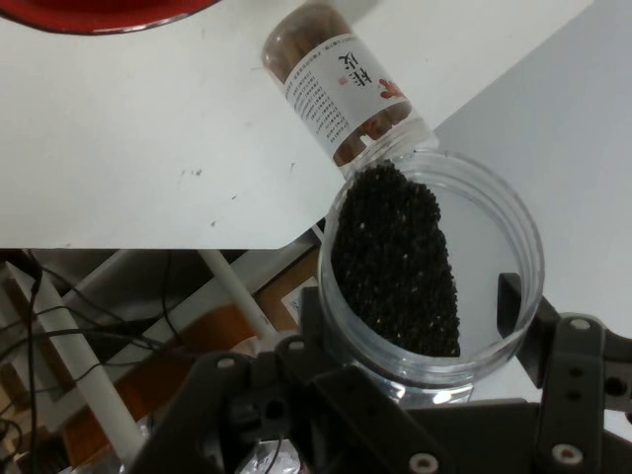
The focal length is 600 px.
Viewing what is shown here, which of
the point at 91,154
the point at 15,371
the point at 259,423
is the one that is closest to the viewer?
the point at 259,423

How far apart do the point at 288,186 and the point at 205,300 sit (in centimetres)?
75.5

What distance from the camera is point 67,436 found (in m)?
1.442

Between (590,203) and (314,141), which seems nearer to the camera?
(314,141)

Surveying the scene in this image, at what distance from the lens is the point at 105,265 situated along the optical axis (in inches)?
55.07

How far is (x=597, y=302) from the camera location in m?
0.926

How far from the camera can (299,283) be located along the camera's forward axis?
1.455 metres

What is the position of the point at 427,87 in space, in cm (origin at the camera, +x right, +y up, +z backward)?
(12.1, 16.5, -66.2)

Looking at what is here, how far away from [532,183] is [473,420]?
0.906m

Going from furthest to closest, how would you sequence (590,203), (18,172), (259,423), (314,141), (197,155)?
(590,203) > (314,141) > (197,155) > (18,172) > (259,423)

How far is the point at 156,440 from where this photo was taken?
0.109 metres

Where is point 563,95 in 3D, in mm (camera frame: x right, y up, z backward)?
(374, 216, -917)

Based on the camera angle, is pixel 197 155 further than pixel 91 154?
Yes

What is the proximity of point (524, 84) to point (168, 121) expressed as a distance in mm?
705

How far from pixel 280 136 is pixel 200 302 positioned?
2.915 feet

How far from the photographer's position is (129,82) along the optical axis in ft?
1.126

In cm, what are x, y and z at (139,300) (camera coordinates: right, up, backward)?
(-49.5, -17.9, -167.6)

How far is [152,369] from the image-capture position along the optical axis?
1.400 meters

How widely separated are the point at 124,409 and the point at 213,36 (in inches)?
24.41

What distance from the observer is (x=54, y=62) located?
296 millimetres

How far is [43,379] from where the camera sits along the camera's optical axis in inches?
57.55

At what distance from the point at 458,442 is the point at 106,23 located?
17.9 centimetres

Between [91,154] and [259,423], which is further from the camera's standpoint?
[91,154]
